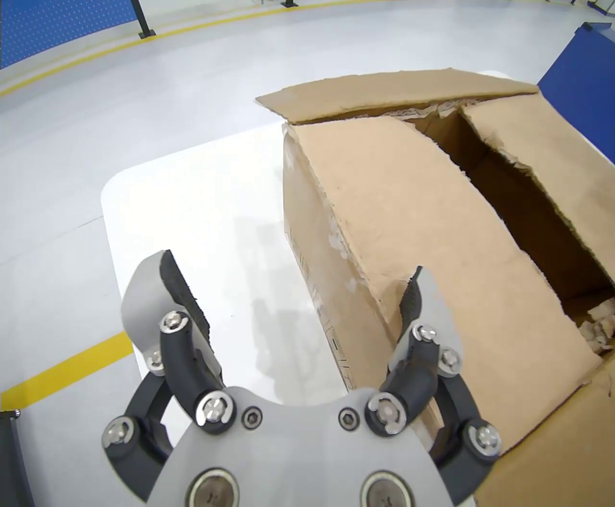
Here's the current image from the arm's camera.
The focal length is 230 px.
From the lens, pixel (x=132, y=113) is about 1.37 m away.
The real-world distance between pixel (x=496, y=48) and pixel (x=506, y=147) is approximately 3.34 m.
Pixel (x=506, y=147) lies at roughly 0.18 m from the camera.
